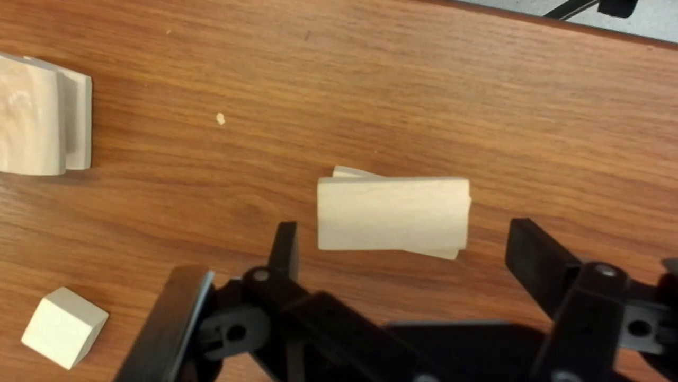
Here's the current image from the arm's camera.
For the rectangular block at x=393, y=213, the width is 3.2 cm.
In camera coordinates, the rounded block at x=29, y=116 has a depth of 17.8 cm.
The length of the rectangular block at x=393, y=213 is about 6.7 cm.
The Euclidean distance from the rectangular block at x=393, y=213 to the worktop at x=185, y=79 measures 12.6 cm.
